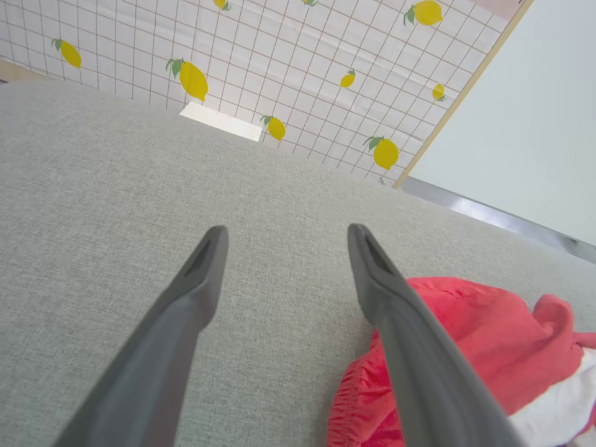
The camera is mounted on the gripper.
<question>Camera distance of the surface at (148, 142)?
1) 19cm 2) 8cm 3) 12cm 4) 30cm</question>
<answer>4</answer>
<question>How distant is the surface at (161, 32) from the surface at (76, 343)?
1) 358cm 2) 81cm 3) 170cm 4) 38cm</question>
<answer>2</answer>
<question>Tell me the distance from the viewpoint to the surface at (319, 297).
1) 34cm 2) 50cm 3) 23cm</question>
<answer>3</answer>
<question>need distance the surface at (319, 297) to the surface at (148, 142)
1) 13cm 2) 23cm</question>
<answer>2</answer>
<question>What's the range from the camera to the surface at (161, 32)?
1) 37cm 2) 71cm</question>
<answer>2</answer>
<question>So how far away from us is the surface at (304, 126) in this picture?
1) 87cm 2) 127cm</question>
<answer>1</answer>
